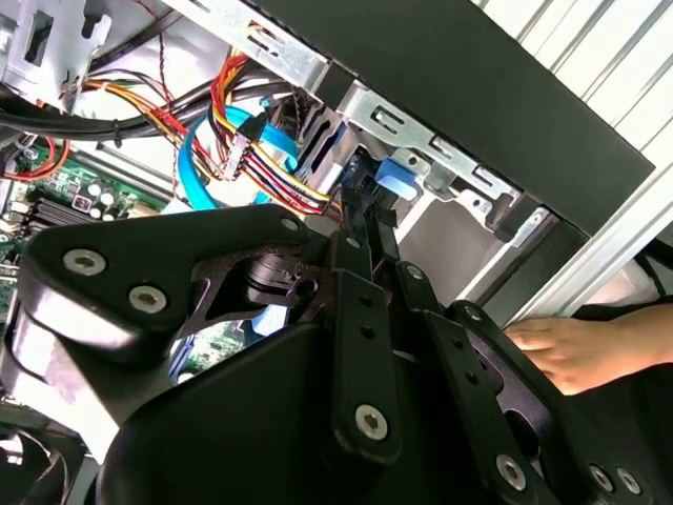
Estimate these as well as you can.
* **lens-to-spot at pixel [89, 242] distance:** 74 millimeters.
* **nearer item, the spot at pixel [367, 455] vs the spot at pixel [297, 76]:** The spot at pixel [367, 455].
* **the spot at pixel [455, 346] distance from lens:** 94 millimeters.
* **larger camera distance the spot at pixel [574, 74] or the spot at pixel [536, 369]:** The spot at pixel [574, 74].
